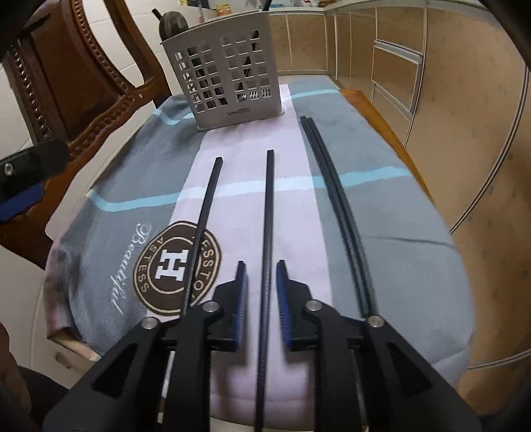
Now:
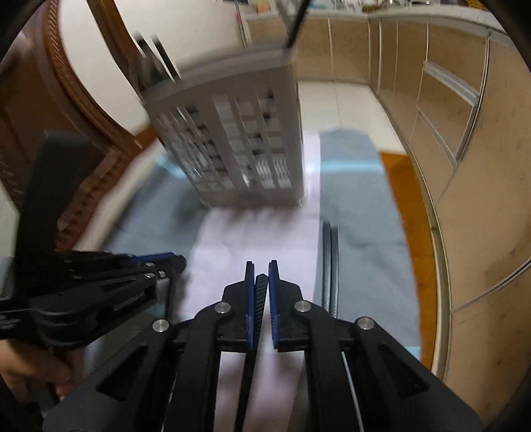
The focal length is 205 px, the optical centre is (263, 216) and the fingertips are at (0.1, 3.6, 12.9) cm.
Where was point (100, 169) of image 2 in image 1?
[111, 110]
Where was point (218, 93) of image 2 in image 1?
[222, 34]
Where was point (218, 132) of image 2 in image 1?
[220, 60]
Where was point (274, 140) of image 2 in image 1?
[260, 65]
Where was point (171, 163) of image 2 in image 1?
[165, 115]
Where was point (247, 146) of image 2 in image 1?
[240, 71]
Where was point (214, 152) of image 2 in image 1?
[215, 76]
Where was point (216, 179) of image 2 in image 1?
[214, 98]
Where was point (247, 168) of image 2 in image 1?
[239, 87]
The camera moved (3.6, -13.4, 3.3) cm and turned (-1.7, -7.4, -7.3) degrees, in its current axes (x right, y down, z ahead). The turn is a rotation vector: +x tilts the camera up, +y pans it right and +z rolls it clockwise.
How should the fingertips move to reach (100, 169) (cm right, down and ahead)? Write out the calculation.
Match in image 1: (111, 110)
Lens distortion: too large to triangulate
Estimated depth ≈ 20.3 cm
Right of the camera ≈ -21.6 cm
Down from the camera ≈ -6.2 cm
Offset = (right, down, depth) − fingertips = (-21.6, -6.2, 20.3) − (0.1, 3.6, 12.9) = (-21.7, -9.8, 7.4) cm
Between the fingers? no
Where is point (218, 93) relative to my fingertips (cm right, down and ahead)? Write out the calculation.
Match in image 1: (222, 34)
Lens distortion: too large to triangulate
Estimated depth ≈ 13.5 cm
Right of the camera ≈ -3.4 cm
Down from the camera ≈ -9.4 cm
Offset = (right, down, depth) − fingertips = (-3.4, -9.4, 13.5) − (0.1, 3.6, 12.9) = (-3.5, -13.0, 0.6) cm
Between the fingers? no
